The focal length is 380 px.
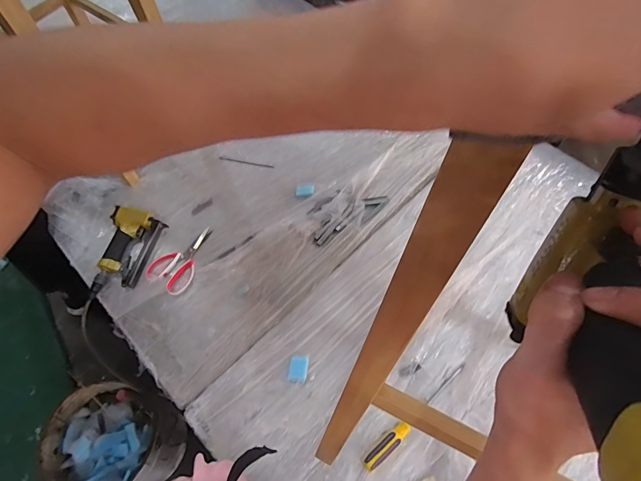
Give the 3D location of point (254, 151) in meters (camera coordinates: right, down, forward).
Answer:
(-0.194, -0.262, 1.121)

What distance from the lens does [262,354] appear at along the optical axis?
0.830 meters

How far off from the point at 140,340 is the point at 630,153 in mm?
902

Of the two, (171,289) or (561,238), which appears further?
(171,289)

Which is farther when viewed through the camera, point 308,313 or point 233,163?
point 233,163

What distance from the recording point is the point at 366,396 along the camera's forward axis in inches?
17.61

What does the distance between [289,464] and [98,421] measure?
2.183 feet

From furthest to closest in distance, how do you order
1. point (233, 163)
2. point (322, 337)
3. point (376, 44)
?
point (233, 163) > point (322, 337) > point (376, 44)

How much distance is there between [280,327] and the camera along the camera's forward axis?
858 mm

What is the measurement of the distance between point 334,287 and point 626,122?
740 mm

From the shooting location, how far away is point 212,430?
760mm

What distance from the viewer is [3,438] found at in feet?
4.102

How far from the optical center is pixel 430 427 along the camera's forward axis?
43.4cm

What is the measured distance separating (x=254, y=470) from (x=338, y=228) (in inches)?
21.95

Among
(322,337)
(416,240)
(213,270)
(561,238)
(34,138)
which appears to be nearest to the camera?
(34,138)

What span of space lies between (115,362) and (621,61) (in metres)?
1.592

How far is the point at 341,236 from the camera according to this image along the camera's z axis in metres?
0.968

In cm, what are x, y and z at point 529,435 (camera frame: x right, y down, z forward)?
(11.3, 10.5, 20.6)

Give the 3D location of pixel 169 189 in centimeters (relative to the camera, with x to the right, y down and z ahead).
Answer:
(-41.1, -13.8, 104.3)

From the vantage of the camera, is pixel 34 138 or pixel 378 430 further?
pixel 378 430

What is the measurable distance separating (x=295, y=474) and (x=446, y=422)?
424 mm

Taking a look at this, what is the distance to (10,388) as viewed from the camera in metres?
1.354

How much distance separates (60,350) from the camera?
1.394 m
